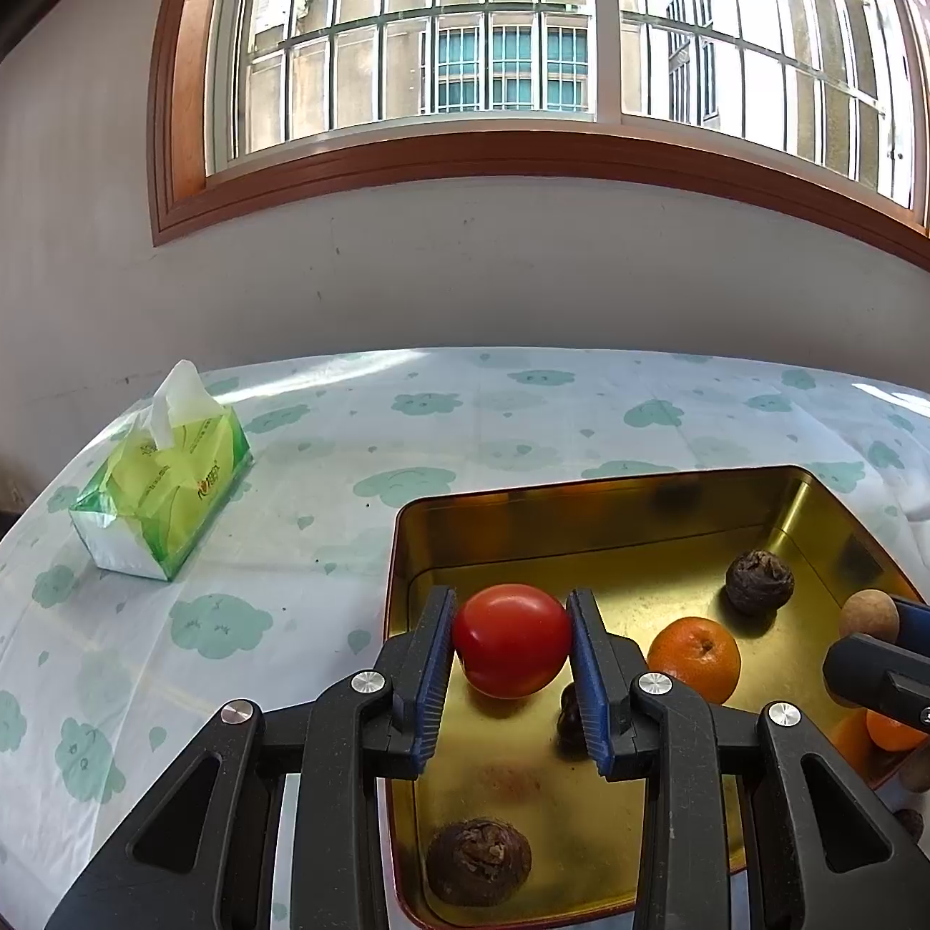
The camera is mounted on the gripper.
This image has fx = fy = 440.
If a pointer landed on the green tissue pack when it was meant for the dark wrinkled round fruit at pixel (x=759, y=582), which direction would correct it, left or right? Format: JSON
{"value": "right"}

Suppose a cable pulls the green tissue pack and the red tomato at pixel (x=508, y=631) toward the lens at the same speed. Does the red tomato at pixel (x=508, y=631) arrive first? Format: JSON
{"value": "yes"}

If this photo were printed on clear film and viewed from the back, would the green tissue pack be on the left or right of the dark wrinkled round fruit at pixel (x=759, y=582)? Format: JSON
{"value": "right"}

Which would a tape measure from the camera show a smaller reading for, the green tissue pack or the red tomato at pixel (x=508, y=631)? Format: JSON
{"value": "the red tomato"}

